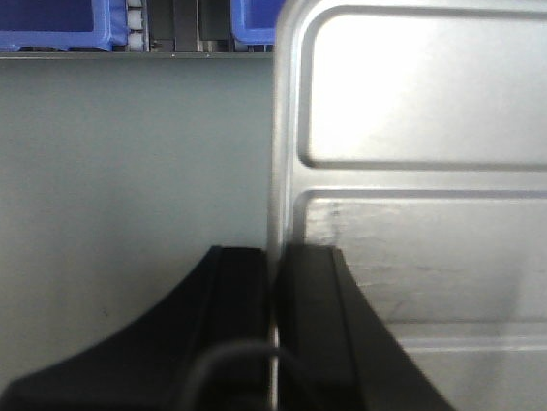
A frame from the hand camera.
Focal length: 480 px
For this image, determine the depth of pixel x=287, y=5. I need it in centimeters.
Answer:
That's 11.4 centimeters.
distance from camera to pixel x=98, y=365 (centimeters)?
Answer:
Approximately 6.6 centimeters.
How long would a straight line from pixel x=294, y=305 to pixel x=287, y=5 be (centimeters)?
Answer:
Just about 7.1 centimeters.
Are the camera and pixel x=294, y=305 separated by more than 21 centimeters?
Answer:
no
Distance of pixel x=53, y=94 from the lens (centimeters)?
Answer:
It's about 88.5 centimeters away.
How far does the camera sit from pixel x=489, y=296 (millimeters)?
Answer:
About 143 millimeters.
